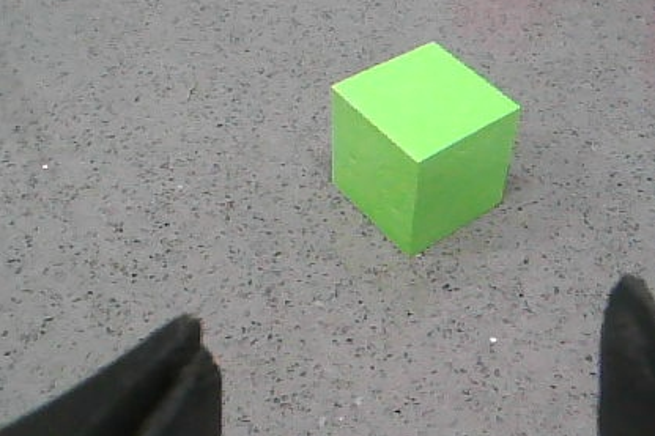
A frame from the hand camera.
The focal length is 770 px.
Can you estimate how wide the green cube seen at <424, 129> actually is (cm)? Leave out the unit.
9.0
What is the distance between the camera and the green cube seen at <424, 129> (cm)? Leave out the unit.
32.1
